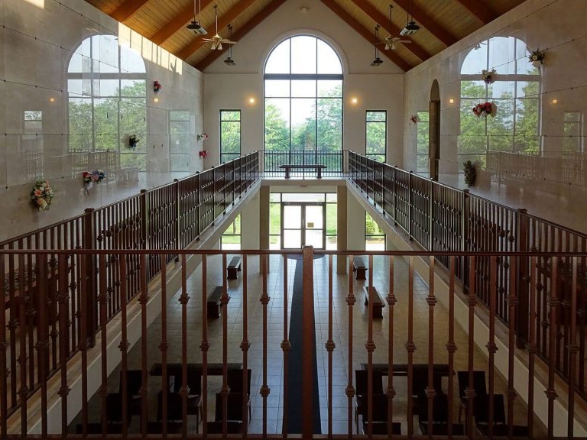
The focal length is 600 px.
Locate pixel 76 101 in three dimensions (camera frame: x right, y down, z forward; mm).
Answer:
(-3397, -1865, 9429)

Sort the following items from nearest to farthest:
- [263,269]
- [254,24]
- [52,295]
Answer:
[263,269]
[52,295]
[254,24]

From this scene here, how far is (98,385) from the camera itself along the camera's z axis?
4.35m

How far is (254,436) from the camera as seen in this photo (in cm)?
297

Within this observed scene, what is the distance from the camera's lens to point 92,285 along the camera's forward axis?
14.1ft

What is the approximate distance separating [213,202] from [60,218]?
2318mm

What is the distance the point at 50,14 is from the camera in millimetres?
8413

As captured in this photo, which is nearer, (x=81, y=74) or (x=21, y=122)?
(x=21, y=122)

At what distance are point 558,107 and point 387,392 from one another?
6613 millimetres

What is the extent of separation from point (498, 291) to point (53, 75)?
6.87 metres

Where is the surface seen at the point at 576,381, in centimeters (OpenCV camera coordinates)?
(183, 105, 384)

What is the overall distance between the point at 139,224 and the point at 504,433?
15.3ft

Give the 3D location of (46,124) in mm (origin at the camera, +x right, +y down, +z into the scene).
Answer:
(-3444, -1337, 8382)

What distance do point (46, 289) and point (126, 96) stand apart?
30.1ft

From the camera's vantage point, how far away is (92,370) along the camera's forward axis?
4.17 meters

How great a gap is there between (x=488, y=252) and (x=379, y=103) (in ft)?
58.7

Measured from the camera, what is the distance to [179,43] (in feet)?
51.9

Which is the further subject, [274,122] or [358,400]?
[274,122]

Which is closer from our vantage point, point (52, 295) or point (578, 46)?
point (52, 295)

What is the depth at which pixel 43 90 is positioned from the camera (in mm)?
8304

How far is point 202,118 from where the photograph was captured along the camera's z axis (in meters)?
20.3

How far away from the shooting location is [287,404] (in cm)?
311

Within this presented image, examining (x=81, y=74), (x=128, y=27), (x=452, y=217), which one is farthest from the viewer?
(x=128, y=27)
